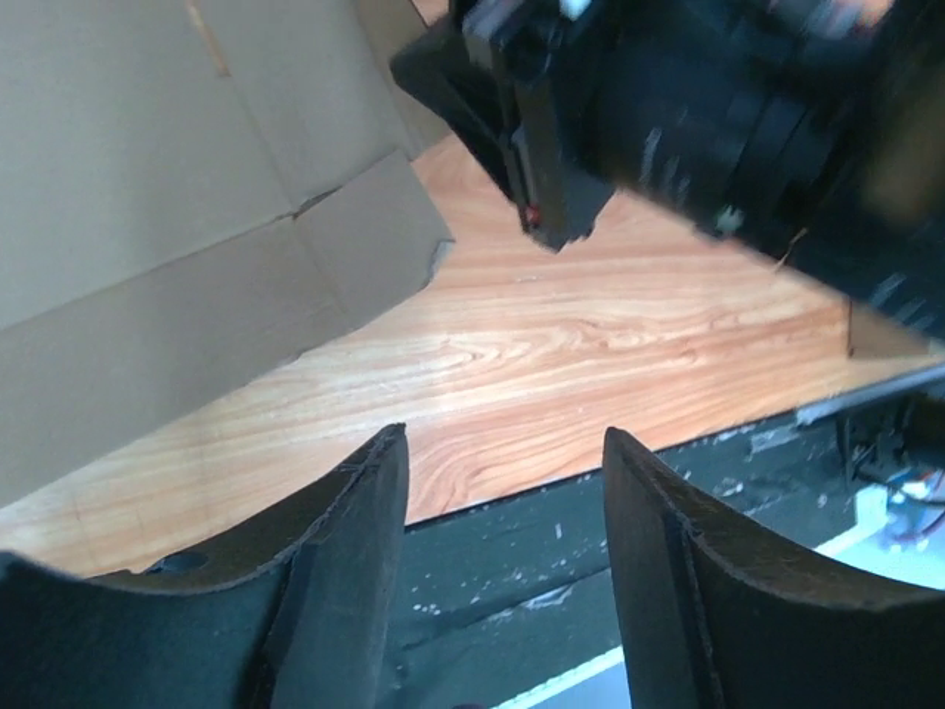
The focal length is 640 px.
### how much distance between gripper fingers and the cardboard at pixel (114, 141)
about 20.8 centimeters

